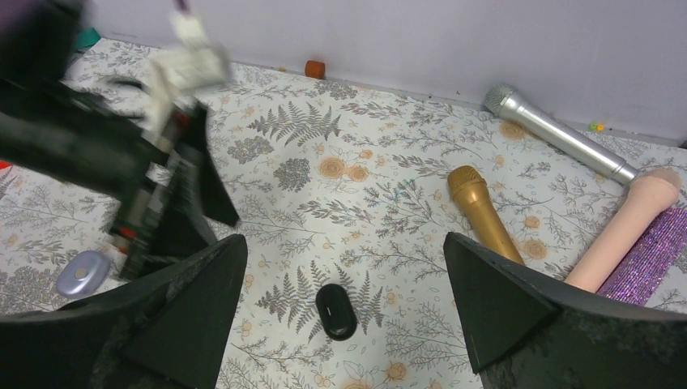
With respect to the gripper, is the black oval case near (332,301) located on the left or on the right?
Left
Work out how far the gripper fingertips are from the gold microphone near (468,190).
34.6 cm
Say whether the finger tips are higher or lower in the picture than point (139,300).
Higher
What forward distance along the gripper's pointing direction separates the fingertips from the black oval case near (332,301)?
8.8 cm
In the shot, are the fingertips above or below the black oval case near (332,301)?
Above
